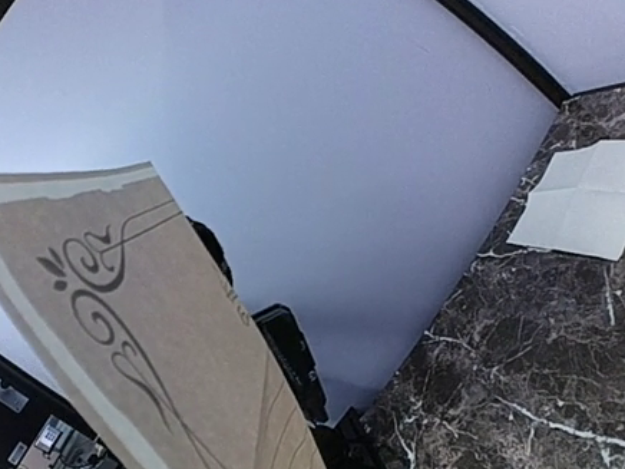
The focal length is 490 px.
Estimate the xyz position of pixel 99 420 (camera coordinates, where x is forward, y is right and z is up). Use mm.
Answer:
(64, -31, -27)

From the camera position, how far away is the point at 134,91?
749 millimetres

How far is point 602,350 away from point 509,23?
608mm

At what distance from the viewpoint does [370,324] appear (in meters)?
0.846

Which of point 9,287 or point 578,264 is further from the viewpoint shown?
point 578,264

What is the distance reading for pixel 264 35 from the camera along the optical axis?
30.78 inches

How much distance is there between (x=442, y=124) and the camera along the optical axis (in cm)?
84.7

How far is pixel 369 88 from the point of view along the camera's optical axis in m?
0.819

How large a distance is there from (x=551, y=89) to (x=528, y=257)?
0.385m

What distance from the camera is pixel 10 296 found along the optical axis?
6.2cm

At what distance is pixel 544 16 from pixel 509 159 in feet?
0.903

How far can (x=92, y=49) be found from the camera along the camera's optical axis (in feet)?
2.394

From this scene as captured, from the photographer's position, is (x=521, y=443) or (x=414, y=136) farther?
(x=414, y=136)

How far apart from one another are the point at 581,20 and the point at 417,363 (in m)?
0.614

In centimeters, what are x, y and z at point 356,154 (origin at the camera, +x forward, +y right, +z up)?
(82.1, 7.4, 13.5)

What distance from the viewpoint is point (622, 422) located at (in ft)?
1.243

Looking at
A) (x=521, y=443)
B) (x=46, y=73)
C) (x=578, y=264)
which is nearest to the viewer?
(x=521, y=443)

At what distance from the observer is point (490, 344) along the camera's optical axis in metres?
0.640

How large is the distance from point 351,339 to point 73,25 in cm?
72.8

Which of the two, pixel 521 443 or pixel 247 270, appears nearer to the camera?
pixel 521 443

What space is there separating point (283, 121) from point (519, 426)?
0.574m

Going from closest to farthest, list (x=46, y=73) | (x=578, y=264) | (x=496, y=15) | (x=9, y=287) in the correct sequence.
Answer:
(x=9, y=287)
(x=578, y=264)
(x=46, y=73)
(x=496, y=15)

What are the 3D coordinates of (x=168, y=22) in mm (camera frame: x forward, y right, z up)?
(751, -232, 361)
